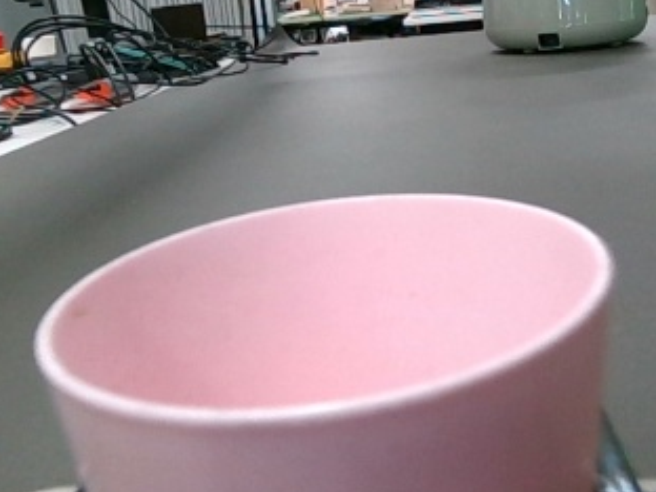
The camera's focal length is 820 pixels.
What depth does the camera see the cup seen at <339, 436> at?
89 millimeters
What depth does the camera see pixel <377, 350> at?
149 millimeters
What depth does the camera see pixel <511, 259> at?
134 millimeters
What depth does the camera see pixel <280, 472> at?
90 millimeters
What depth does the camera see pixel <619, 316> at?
277 millimeters
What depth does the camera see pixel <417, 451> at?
90 millimeters
